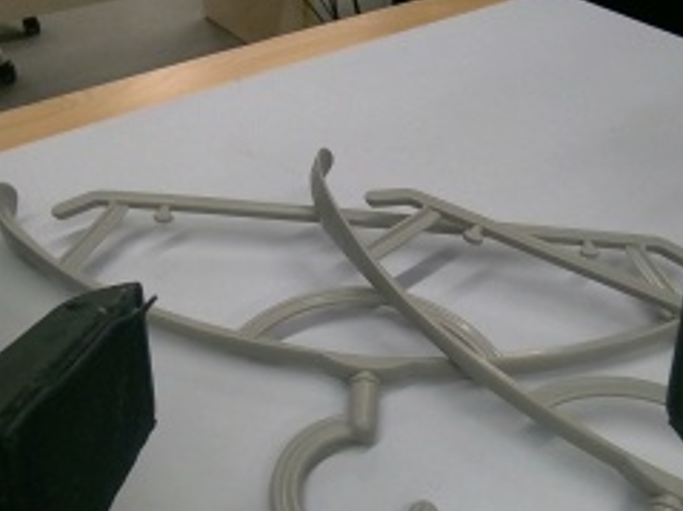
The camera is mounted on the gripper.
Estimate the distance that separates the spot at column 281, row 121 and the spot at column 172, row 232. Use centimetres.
Roughly 13.8 centimetres.
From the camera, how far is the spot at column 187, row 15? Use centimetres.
Roughly 212.4 centimetres.
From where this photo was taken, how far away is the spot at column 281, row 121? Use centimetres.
Roughly 44.6 centimetres.
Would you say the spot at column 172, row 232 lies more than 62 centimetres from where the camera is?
No.
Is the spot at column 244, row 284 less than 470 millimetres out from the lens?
Yes.
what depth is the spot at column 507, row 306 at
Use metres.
Roughly 0.313 metres.
